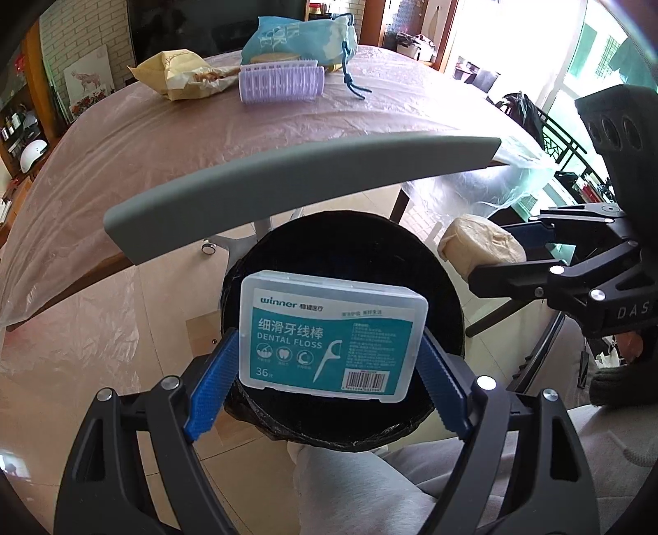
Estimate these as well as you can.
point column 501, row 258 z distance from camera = 10 cm
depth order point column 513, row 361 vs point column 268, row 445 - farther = point column 513, row 361
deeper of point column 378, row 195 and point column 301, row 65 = point column 378, row 195
